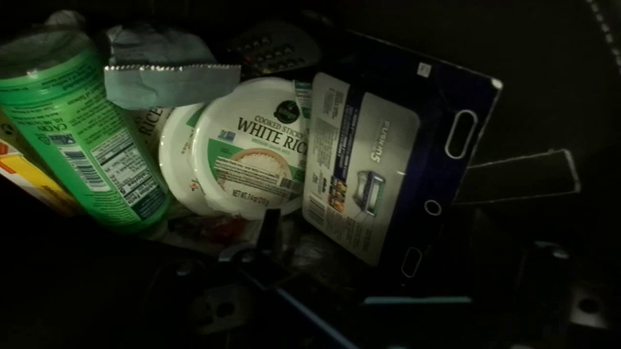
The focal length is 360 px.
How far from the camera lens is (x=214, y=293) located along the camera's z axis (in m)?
0.110

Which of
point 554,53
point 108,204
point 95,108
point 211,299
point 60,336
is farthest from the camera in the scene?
point 108,204

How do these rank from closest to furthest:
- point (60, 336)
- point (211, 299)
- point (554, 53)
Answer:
1. point (211, 299)
2. point (554, 53)
3. point (60, 336)

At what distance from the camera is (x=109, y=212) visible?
0.932 feet

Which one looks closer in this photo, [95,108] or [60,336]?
[60,336]

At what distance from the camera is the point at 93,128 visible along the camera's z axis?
24.1cm

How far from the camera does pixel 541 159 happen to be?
184 mm

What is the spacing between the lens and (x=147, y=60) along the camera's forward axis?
0.776 feet

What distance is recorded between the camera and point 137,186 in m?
0.286

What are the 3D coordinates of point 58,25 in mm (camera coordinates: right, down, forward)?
(-184, -110, 258)

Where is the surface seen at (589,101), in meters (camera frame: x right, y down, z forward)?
(0.124, -0.034, 0.160)

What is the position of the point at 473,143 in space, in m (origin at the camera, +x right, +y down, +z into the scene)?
(0.093, -0.020, 0.208)

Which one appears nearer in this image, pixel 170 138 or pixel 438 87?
pixel 438 87

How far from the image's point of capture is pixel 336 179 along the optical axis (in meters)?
0.268

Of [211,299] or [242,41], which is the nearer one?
[211,299]

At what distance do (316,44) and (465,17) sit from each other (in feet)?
0.294

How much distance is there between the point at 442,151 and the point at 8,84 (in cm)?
26.4

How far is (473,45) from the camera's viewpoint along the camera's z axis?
18.6cm

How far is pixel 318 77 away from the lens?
0.809 ft

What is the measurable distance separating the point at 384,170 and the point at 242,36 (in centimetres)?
13.8

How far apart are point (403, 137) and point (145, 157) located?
0.203 meters

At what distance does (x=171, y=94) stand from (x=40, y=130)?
0.280 feet

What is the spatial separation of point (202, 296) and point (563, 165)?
0.580 feet
